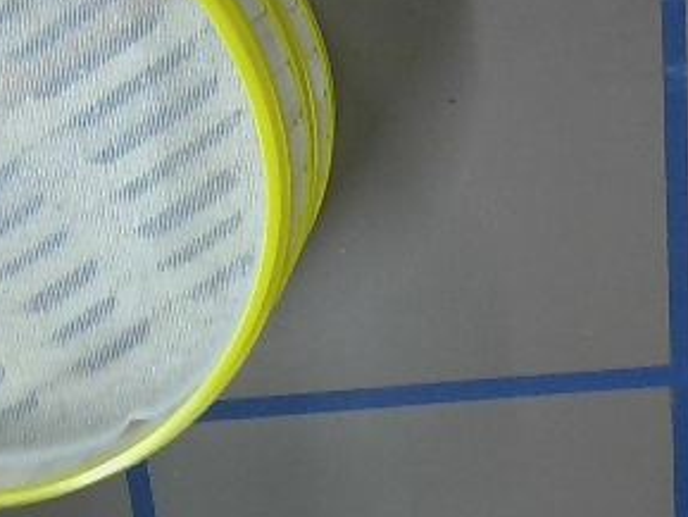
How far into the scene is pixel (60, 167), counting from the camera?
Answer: approximately 0.377 m
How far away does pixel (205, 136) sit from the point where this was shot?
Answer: approximately 0.367 m
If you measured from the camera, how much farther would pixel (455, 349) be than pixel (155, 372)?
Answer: approximately 0.084 m
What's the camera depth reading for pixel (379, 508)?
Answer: approximately 0.510 m
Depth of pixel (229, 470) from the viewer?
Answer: approximately 0.511 m
